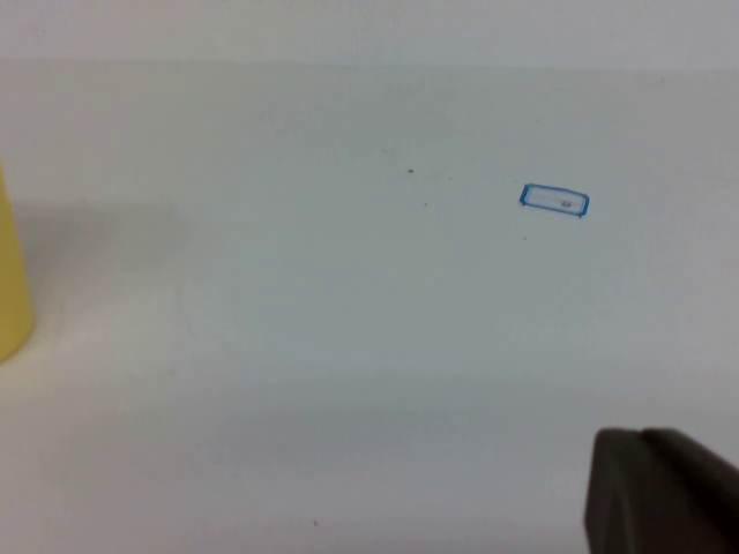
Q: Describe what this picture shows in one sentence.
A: A mostly bare, pale surface with a small blue-outlined rectangle on the right, part of a yellow object at the left edge, and a dark shape in the bottom right corner.
Q: Tell me the distance from the camera to the spot at pixel column 313, row 306. Report lengths in centimetres.
A: around 32.9 cm
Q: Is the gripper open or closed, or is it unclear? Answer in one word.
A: Unclear
Q: Distance of the spot at pixel column 566, row 177 from the lens (centimetres)?
A: around 41.2 cm
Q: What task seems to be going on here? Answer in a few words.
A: No clear task visible
Q: Estimate depth: the small blue-outlined rectangle at column 554, row 202. Report lengths in centimetres.
A: around 39.4 cm
